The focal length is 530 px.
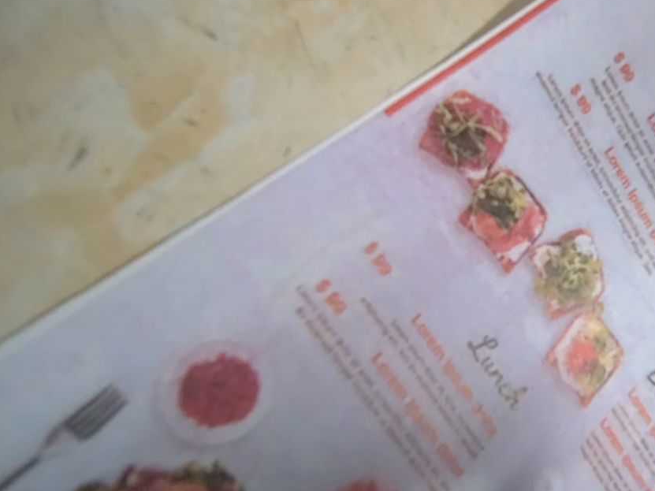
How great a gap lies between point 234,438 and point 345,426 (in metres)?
0.017

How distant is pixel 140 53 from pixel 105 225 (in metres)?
0.025

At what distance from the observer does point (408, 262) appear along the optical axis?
0.100m

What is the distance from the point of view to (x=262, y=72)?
0.095 meters

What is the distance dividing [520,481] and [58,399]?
0.078 metres

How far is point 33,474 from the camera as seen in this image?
0.088 metres

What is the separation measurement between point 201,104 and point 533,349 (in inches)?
2.92

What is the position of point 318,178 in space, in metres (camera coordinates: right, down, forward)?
(-0.001, -0.011, 0.097)

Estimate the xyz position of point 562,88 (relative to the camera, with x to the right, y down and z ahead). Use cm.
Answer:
(4.9, -3.1, 10.3)

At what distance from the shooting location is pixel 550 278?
0.345 ft

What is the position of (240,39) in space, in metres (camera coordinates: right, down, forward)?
(-0.013, -0.032, 0.095)

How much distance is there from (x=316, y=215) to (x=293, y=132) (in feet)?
0.045

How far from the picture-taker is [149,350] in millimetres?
91

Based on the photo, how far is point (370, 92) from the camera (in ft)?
0.324

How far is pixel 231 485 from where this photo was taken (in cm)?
9.3

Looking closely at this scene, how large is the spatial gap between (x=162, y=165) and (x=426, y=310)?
48 millimetres

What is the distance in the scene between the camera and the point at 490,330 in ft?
0.336

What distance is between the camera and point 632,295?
10.7cm
